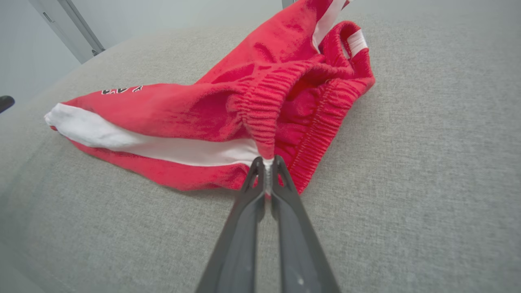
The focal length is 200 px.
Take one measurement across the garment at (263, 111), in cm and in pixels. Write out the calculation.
Physical size ≈ 21.9 cm
Opposite edges: (129, 169), (369, 66)
Size in pixels = √((369 - 129)² + (169 - 66)²) = 261 px
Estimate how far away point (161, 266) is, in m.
0.128
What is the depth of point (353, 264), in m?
0.106
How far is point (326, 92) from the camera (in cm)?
11.8
